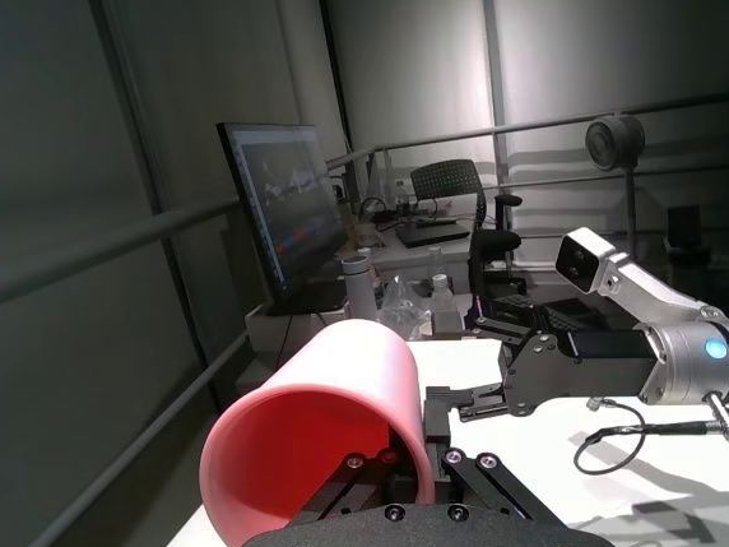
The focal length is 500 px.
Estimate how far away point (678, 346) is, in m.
0.32
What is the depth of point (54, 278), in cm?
70.8
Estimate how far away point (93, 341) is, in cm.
104.3
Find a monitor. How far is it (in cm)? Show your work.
Position in the image: (277, 163)
Edges: (264, 125), (313, 273)
Size in pixels = √((313 - 264)² + (273 - 125)²) = 156 px
Actual size ≈ 36.3 cm
Depth = focal length · actual size / size in pixels = 500 · 36.3 / 156 = 116.3 cm
